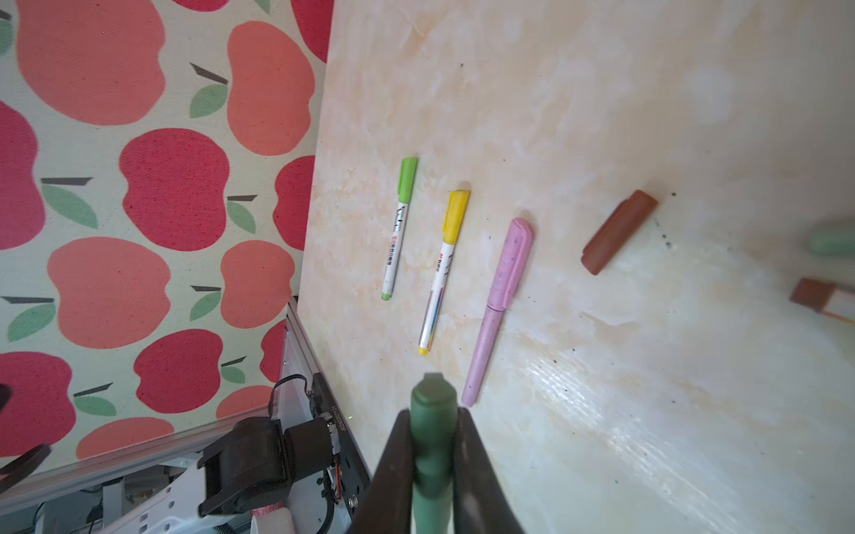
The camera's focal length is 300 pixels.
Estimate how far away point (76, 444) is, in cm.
51.6
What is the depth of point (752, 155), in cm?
11.7
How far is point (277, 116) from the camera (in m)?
0.52
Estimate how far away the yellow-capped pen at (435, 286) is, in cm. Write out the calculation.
Actual span ≈ 13.9 cm
Edge pixels: (419, 352), (461, 190)
Apparent span = √((461 − 419)² + (352 − 190)²) = 167 px
Depth = focal length × actual span ÷ apparent span = 300 × 13.9 ÷ 167 = 25.0 cm
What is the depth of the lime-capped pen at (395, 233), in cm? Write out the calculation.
Actual span ≈ 13.9 cm
Edge pixels: (383, 299), (410, 157)
Apparent span = √((410 − 383)² + (299 − 157)²) = 145 px
Depth = focal length × actual span ÷ apparent span = 300 × 13.9 ÷ 145 = 28.8 cm
